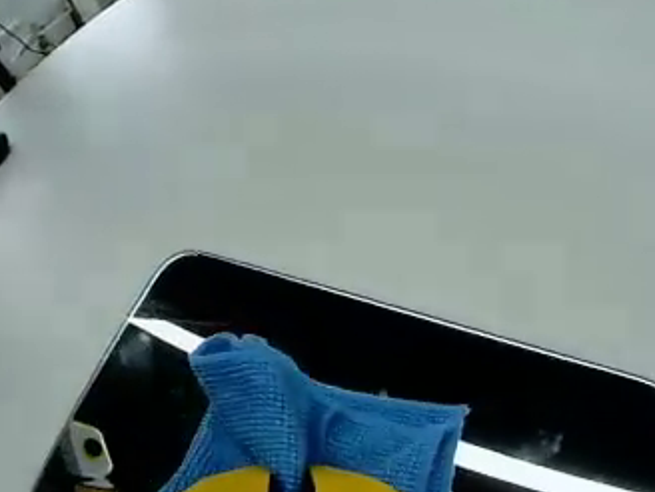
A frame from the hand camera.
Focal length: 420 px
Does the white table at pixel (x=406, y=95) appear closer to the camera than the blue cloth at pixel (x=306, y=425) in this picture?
no
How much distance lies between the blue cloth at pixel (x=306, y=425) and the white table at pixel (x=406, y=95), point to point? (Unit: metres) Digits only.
0.202
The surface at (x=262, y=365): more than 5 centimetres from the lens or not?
yes
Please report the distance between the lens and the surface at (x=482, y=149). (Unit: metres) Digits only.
0.202
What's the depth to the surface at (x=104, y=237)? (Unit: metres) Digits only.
0.223
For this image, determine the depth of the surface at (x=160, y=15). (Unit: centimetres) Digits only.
48.6
